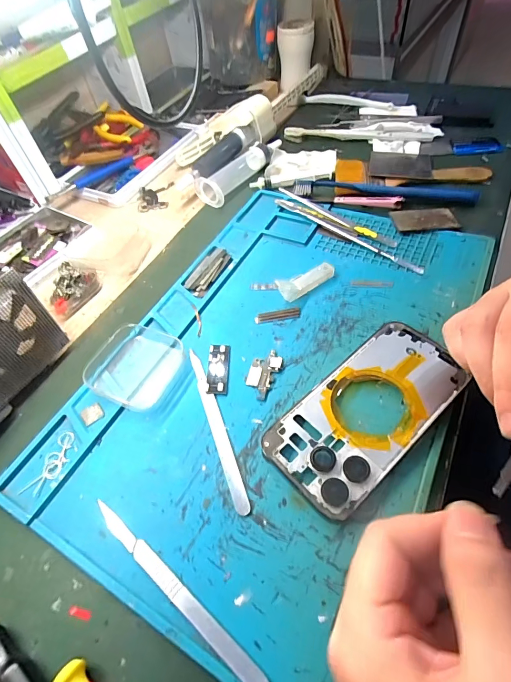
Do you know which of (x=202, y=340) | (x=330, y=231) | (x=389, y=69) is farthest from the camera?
(x=389, y=69)

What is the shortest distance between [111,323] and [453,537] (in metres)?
0.29

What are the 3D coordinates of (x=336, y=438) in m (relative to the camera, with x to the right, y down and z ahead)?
(0.052, 0.063, 0.237)

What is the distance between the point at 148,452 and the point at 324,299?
185 mm

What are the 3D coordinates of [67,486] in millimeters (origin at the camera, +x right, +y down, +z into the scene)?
(-123, 95, 240)

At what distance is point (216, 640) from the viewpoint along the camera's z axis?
18.6 cm

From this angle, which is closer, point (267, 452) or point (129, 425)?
point (267, 452)

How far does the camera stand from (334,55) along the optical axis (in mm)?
588

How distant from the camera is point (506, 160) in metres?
0.41

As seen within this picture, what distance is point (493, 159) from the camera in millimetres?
416

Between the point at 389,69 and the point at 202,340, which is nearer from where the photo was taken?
the point at 202,340

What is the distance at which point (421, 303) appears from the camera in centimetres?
30.4

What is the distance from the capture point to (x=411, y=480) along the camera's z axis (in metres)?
0.22

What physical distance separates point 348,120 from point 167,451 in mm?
476

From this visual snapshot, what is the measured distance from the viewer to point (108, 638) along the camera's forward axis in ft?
0.63

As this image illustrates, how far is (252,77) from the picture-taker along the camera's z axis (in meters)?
0.57

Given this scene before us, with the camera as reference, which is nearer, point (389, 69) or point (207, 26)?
point (207, 26)

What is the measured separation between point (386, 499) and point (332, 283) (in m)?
0.18

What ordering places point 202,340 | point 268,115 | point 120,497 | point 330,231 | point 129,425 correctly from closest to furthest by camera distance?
1. point 120,497
2. point 129,425
3. point 202,340
4. point 330,231
5. point 268,115

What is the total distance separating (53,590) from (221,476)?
0.11 metres

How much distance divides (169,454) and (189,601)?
8.4 centimetres

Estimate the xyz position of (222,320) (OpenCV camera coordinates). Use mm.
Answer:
(-28, -18, 314)

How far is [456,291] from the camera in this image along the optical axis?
0.31 meters
